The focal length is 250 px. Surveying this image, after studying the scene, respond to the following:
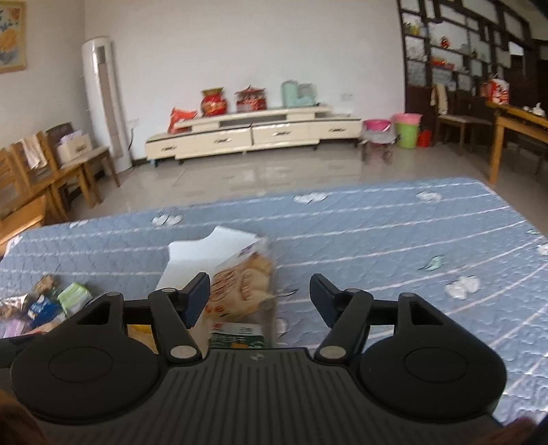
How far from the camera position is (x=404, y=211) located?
0.409m

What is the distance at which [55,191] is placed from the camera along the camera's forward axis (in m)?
1.331

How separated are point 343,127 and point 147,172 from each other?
2.039m

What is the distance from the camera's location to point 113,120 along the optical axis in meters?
2.148

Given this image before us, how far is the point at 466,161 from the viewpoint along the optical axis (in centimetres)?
188.0

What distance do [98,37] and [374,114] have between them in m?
3.021

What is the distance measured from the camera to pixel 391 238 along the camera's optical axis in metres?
0.351

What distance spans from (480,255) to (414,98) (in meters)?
2.662

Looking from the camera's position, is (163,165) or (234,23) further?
(163,165)

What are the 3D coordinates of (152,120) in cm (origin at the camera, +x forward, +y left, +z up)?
(237.7, 122.5, 113.3)

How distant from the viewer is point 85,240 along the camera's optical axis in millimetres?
422

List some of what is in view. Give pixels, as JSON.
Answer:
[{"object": "clear pastry bag", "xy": [245, 287]}, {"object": "green biscuit pack", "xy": [237, 335]}]

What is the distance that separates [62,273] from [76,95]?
252.1 centimetres

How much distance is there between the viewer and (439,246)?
12.57 inches

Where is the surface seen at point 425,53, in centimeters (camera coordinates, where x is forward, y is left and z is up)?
(189.2, -170.2, 186.4)

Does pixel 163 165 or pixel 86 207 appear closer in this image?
pixel 86 207

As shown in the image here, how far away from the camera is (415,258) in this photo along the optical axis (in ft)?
1.013
